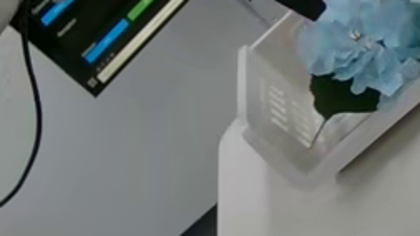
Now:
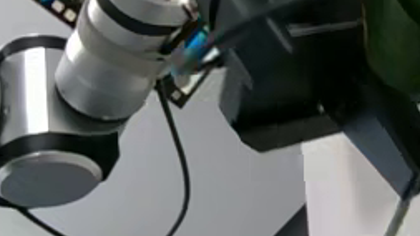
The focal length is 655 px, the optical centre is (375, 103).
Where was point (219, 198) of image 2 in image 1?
[130, 189]
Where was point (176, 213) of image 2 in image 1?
[82, 202]
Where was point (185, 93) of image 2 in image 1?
[101, 81]
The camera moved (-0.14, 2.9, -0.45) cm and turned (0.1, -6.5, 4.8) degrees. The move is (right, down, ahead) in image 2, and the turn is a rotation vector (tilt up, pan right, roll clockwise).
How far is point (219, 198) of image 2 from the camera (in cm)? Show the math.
Same point in image 1: (130, 189)
Lens distortion: small
With the camera's turn undone = (130, 189) rotated by (-0.1, 6.5, -4.8) degrees = (219, 204)
Disparity in y = 204 - 198 = 6 px, too small to triangulate
Estimated depth ≈ 288.3 cm
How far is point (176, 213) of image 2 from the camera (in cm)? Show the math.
Same point in image 1: (82, 202)
Lens distortion: small
With the camera's turn undone = (82, 202) rotated by (-0.1, 6.5, -4.8) degrees = (176, 219)
Disparity in y = 219 - 213 = 6 px, too small to triangulate
Estimated depth ≈ 287.9 cm
